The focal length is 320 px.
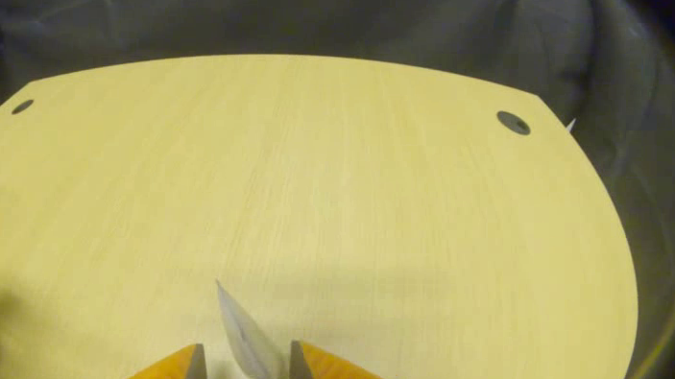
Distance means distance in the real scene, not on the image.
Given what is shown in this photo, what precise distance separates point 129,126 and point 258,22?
0.444m

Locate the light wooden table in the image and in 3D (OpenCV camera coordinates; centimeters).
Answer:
(299, 170), at (-3.3, -1.9, 27.0)

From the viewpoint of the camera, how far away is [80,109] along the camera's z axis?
344 millimetres

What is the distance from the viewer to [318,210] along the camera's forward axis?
0.239 m

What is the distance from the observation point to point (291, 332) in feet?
0.551

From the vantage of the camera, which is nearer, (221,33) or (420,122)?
(420,122)

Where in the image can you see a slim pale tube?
(243,329)

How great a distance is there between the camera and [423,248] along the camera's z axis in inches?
8.82

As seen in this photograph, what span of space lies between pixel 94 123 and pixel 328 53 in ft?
1.654

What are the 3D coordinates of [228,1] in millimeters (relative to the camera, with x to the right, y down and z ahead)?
(-202, -489, 546)

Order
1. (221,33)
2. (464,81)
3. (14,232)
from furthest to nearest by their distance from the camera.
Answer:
(221,33)
(464,81)
(14,232)

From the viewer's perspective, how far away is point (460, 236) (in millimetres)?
236

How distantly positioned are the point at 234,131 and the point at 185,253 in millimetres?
164

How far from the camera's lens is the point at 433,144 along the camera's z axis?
32.0 centimetres

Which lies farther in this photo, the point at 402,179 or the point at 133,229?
the point at 402,179

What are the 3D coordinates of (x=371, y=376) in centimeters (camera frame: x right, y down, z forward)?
(2.0, 8.4, 10.5)

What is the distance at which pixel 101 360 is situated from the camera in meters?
0.126

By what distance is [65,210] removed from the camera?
0.681 ft

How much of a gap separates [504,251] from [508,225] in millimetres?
33
